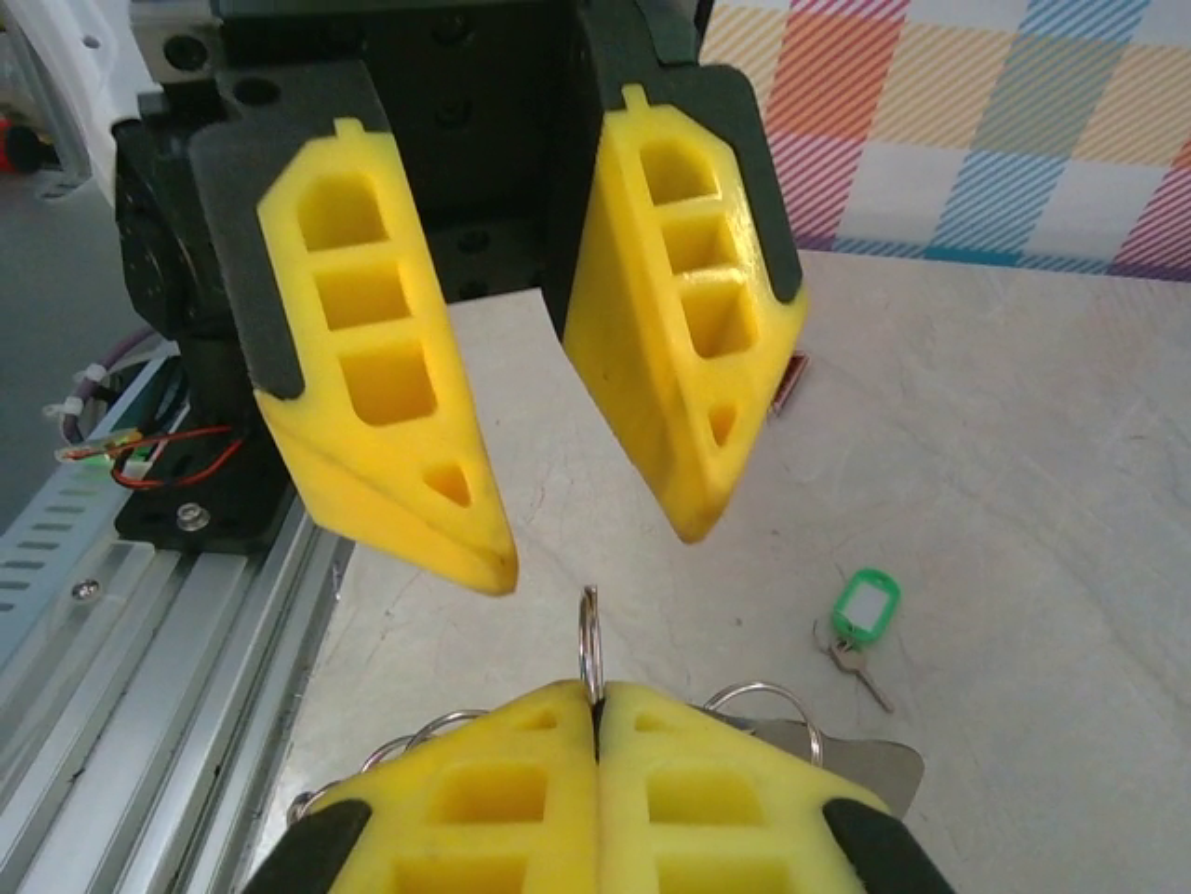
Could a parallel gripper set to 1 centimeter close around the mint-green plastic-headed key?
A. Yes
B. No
B
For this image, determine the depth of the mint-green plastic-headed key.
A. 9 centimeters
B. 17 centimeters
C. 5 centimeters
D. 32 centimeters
D
